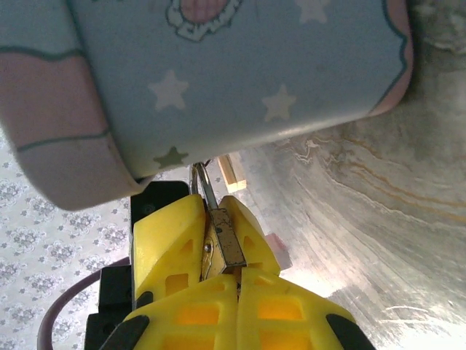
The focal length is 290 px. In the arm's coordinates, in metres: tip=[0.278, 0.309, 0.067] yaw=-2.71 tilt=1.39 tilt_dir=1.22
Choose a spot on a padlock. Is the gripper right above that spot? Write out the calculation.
Padlock: pixel (227, 246)
Where the gripper would land: (373, 242)
Error right in the picture ≈ -0.012 m
Error up in the picture ≈ 0.005 m
Picture right, in the arm's axes = (cos(yaw), sin(yaw)) = (cos(-2.71), sin(-2.71)) = (-0.908, -0.418)
Picture up, in the arm's axes = (-sin(yaw), cos(yaw)) = (0.418, -0.908)
Move = error right × picture right + error up × picture up = -0.012 × (-0.908, -0.418) + 0.005 × (0.418, -0.908) = (0.013, 0.000) m
Target = tip + move = (0.278, 0.309) + (0.013, 0.000) = (0.291, 0.309) m
Distance to move = √(0.013² + 0.000²) = 0.013 m
Lined up (within 0.02 m)? 0.013 < 0.02, so yes
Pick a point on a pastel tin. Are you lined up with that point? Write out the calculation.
Pastel tin: pixel (240, 65)
Where the gripper would land: (373, 242)
Error right in the picture ≈ -0.038 m
Error up in the picture ≈ 0.057 m
Picture right, in the arm's axes = (cos(yaw), sin(yaw)) = (cos(-2.71), sin(-2.71)) = (-0.908, -0.418)
Picture up, in the arm's axes = (-sin(yaw), cos(yaw)) = (0.418, -0.908)
Move = error right × picture right + error up × picture up = -0.038 × (-0.908, -0.418) + 0.057 × (0.418, -0.908) = (0.058, -0.036) m
Target = tip + move = (0.278, 0.309) + (0.058, -0.036) = (0.336, 0.273) m
Distance to move = √(0.058² + (-0.036)²) = 0.068 m
Lined up (within 0.02 m)? 0.068 ≥ 0.02, so no
